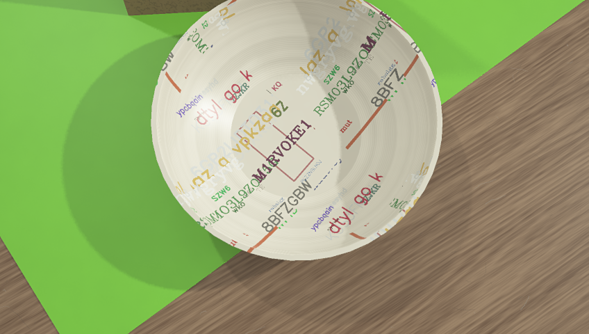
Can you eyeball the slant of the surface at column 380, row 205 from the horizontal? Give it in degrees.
45 degrees.
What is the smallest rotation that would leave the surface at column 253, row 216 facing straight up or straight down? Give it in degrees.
36 degrees.
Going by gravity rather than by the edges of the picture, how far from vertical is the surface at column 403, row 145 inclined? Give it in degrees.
51 degrees.
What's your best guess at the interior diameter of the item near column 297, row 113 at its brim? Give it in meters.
0.163 m.
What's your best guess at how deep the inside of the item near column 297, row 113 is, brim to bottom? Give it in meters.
0.039 m.
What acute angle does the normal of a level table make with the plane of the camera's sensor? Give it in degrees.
76 degrees.
